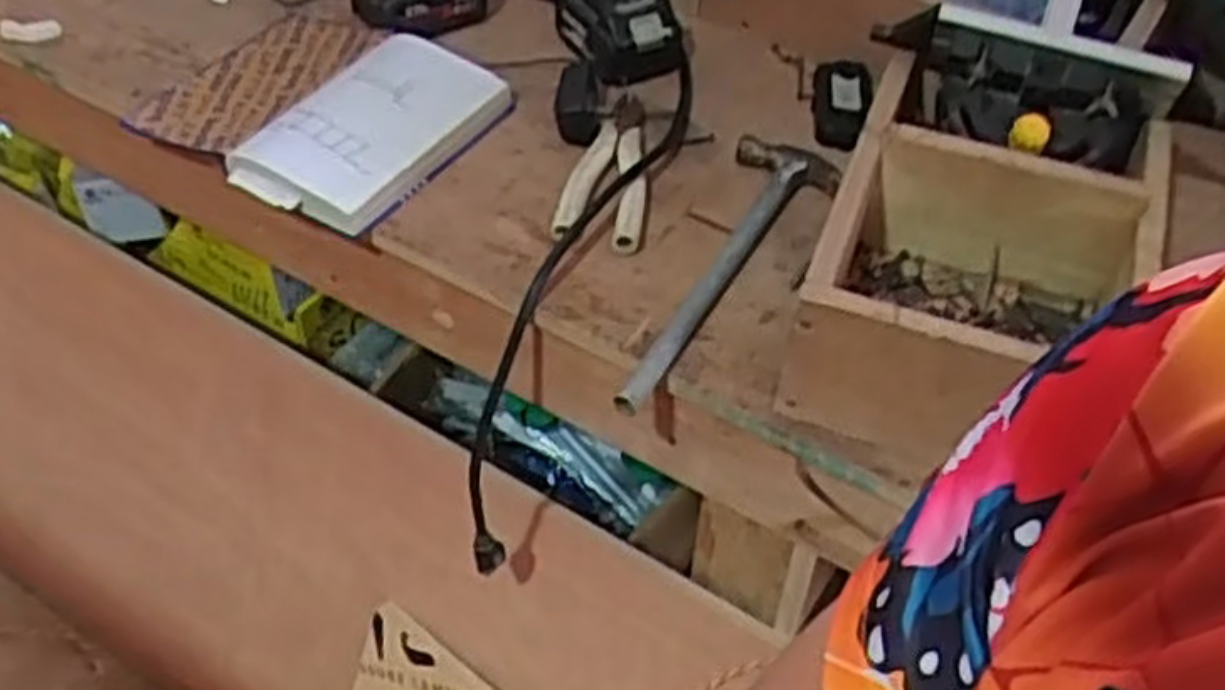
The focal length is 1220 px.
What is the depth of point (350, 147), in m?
1.030
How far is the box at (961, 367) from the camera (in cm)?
83.7
